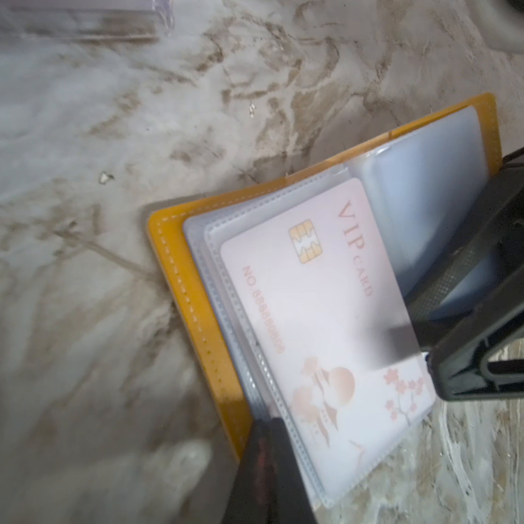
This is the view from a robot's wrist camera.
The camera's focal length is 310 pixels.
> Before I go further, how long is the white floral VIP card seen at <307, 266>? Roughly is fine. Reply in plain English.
3 inches end to end.
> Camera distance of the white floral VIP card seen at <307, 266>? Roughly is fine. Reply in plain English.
Somewhere near 4 inches.
